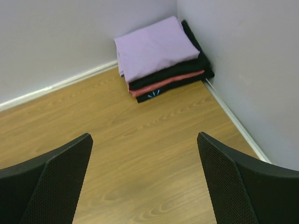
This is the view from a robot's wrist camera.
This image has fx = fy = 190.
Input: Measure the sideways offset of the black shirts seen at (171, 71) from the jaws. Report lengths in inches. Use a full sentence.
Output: The left/right displacement of the black shirts seen at (171, 71) relative to the tool tip is 2.6 in right.
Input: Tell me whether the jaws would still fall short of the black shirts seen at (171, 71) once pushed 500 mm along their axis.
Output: no
